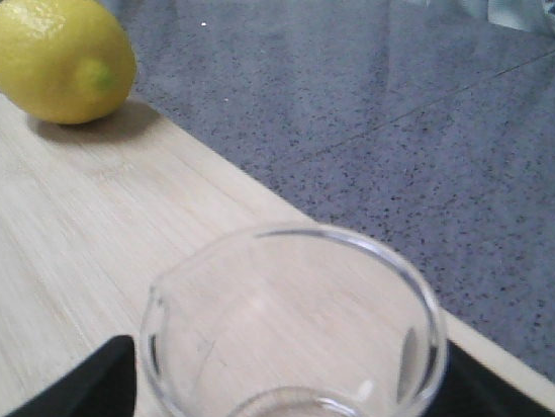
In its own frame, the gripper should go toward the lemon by 0.097 m left and 0.065 m up.
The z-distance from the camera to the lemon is 0.222 m.
